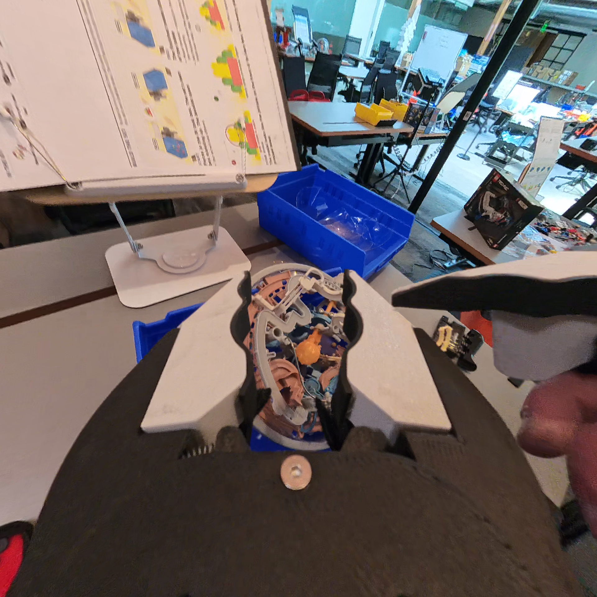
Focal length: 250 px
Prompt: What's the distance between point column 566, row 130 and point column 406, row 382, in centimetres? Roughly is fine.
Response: Somewhere around 663cm.

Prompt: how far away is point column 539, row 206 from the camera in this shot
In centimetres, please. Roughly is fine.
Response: It's 118cm away.

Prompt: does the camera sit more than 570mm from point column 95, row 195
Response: No

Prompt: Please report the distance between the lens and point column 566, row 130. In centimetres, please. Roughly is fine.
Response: Looks like 414cm.

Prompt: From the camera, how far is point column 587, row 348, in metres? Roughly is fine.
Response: Maybe 0.10m.

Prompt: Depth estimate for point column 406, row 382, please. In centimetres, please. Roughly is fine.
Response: Approximately 7cm.

